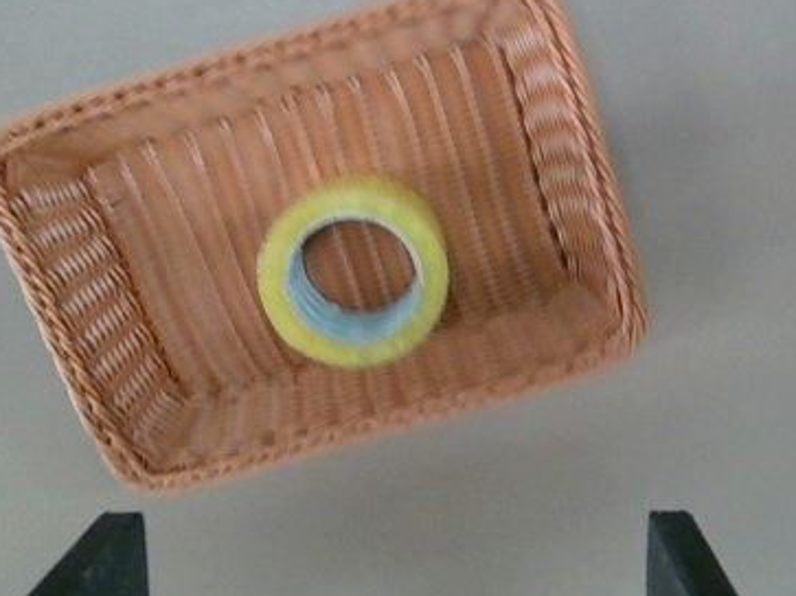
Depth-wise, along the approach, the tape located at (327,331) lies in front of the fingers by 14 in.
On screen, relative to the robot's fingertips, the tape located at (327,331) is higher.
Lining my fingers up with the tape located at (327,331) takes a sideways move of 3 in left.
